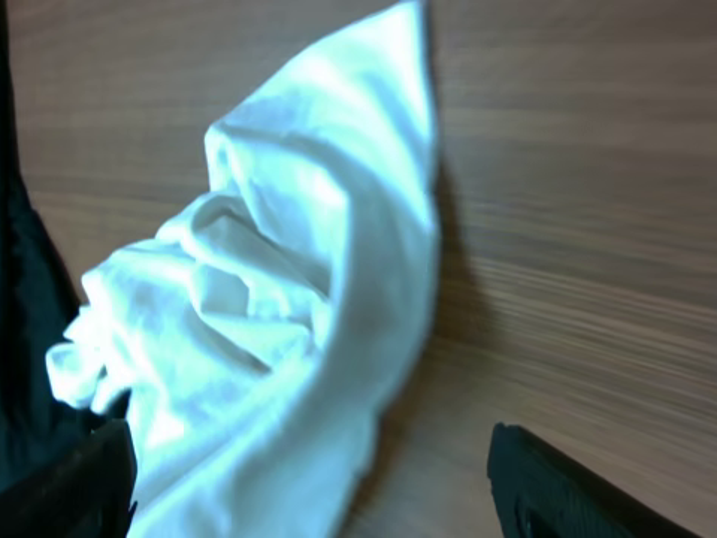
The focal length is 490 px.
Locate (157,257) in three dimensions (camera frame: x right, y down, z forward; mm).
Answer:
(-106, -6, 248)

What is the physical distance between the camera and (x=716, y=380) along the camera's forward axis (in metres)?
0.186

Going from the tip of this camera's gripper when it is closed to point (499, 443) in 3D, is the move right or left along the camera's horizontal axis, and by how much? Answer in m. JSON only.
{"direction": "right", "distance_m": 0.034}

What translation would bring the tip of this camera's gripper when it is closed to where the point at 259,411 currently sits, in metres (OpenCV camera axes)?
(-0.038, 0.030, 0.121)

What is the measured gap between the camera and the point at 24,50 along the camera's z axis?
422 mm

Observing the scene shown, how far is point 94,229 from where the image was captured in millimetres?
382

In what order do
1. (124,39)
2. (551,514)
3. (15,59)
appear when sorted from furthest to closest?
(15,59)
(124,39)
(551,514)

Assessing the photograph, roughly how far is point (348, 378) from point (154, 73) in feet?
0.845

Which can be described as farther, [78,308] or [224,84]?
[78,308]

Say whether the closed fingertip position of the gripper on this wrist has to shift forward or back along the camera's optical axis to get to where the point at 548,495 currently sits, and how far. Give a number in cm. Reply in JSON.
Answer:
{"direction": "back", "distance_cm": 1.9}

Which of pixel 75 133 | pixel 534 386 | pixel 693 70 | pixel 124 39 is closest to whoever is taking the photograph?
pixel 693 70

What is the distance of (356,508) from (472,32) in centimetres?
25.1

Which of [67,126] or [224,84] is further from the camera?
[67,126]

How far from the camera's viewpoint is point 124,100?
0.351 meters

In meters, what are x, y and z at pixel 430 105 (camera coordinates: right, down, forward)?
(0.034, -0.077, 0.232)

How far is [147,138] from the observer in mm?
340

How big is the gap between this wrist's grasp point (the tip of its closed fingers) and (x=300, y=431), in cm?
13.2

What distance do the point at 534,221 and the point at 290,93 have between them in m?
0.141

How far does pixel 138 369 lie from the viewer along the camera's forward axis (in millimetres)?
246

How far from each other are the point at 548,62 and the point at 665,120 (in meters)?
0.050

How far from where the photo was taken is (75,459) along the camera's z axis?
2.76 inches

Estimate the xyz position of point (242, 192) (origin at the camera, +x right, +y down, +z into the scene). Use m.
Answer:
(-0.058, -0.039, 0.240)

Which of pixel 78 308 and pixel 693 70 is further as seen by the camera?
pixel 78 308

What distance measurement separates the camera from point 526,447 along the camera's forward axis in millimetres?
83

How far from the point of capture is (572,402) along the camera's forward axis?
0.692ft

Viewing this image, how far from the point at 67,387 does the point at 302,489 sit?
0.685 feet
